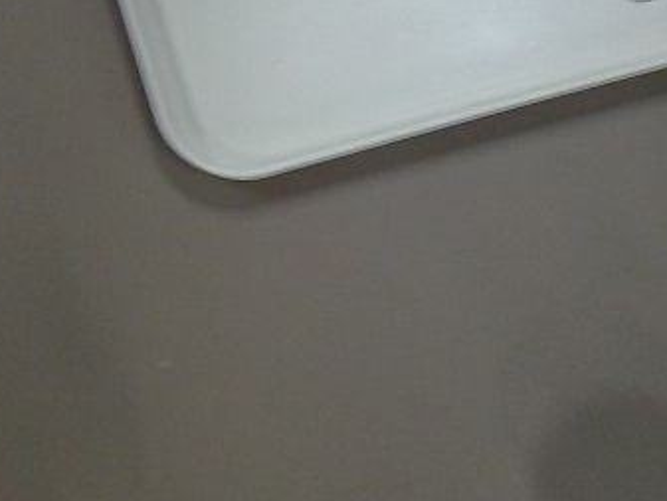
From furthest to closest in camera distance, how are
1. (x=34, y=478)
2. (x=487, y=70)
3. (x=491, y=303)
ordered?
1. (x=487, y=70)
2. (x=491, y=303)
3. (x=34, y=478)

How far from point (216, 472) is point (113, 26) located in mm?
193

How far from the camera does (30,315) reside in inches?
14.36

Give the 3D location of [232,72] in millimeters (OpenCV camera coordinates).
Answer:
(-43, -76, 393)

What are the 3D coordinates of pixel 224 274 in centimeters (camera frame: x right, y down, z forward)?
(-4.4, 0.9, 37.2)

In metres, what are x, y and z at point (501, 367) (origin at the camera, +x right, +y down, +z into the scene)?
(0.067, 0.047, 0.368)

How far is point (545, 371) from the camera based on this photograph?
1.208 feet

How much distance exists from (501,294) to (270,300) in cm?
9.4

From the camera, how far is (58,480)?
35.0 centimetres

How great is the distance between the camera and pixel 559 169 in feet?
1.279

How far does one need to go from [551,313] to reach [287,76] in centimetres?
14.9

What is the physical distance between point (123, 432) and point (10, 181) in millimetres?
113

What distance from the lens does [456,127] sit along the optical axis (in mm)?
393

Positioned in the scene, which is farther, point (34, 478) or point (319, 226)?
point (319, 226)

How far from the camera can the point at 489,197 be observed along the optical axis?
0.386 metres

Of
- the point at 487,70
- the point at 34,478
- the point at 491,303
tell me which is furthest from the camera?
the point at 487,70

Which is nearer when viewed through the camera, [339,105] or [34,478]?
[34,478]

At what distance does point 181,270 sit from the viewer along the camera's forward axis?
14.64 inches

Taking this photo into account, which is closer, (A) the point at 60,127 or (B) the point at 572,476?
(B) the point at 572,476

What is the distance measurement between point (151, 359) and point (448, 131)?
155mm

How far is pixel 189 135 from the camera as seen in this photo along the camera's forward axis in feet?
1.257

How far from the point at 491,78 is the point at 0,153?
8.25 inches

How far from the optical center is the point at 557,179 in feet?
1.276
